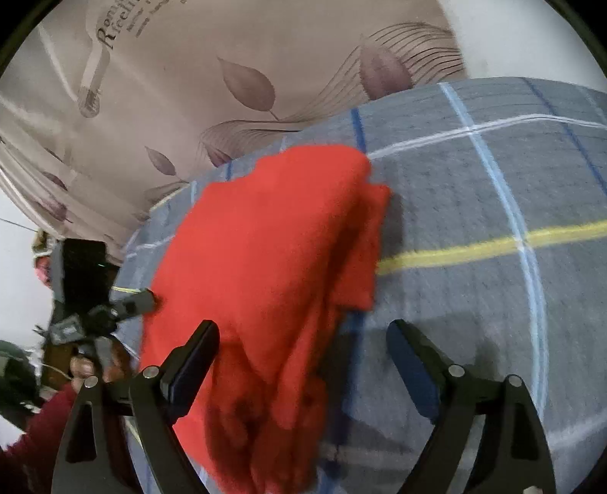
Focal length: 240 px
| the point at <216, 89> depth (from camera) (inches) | 9.0 |
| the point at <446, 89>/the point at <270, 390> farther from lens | point at <446, 89> |
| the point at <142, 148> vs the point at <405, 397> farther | point at <142, 148> |
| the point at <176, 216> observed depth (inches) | 16.1 |
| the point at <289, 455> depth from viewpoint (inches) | 3.3 |
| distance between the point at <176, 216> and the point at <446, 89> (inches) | 18.4 |
